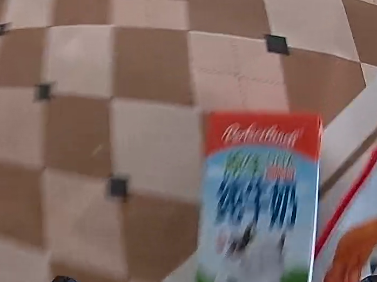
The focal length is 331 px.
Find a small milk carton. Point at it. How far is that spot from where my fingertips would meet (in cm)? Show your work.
Where the fingertips would meet: pixel (214, 267), depth ~ 13.1 cm
Small milk carton: pixel (258, 214), depth ~ 13.7 cm
Ahead = object depth - fingertip depth = 13.7 - 13.1 = 0.6 cm
Right of the fingertips ~ 1.8 cm
Down from the fingertips ~ -2.1 cm
Distance = sqrt(ahead**2 + right**2 + down**2) = sqrt(0.6**2 + 1.8**2 + (-2.1)**2) = 2.8 cm
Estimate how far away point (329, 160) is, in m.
0.178
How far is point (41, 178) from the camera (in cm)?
18.6
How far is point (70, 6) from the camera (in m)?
0.201
